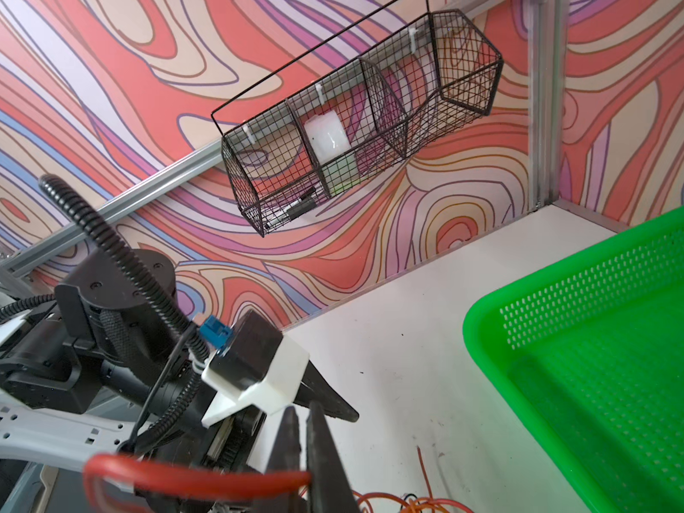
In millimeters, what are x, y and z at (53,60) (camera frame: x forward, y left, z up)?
(356, 419, 269)

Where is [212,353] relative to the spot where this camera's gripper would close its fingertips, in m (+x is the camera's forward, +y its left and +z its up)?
(0.054, 0.055, 0.001)

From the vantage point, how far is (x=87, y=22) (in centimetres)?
35.1

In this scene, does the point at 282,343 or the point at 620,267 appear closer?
the point at 282,343

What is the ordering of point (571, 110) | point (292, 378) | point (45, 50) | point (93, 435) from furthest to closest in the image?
point (571, 110)
point (45, 50)
point (93, 435)
point (292, 378)

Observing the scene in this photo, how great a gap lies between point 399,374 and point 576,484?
23.6 centimetres

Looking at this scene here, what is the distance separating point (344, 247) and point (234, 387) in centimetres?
51.5

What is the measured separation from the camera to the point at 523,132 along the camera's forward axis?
24.43 inches

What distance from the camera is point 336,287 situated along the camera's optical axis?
2.269 feet

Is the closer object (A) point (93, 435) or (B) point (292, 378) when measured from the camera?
(B) point (292, 378)

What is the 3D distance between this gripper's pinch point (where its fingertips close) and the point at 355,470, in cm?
37.2

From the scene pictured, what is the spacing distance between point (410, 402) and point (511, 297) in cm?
19.3

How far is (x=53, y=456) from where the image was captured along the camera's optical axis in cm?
25.5

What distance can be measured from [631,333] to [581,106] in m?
0.36

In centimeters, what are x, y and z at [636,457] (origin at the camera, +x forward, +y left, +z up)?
(33.4, -28.6, -18.6)

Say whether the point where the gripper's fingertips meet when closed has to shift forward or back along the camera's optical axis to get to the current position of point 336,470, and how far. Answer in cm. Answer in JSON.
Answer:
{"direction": "back", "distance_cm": 2.7}

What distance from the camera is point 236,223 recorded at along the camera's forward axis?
0.55 meters

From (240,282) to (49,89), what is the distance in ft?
1.43

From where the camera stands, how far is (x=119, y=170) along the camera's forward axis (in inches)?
17.52

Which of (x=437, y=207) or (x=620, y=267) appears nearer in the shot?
(x=620, y=267)

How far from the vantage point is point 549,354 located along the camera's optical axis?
42.6 cm

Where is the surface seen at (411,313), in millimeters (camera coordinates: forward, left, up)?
(555, -123, -98)

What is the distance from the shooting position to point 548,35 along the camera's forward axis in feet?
1.70

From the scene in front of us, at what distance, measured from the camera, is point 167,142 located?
0.45 m

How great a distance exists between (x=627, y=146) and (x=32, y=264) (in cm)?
102.9

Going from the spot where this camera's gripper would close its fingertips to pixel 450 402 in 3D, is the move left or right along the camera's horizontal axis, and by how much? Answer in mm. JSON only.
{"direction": "right", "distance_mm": 160}

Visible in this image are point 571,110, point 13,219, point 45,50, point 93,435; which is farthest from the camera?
point 571,110
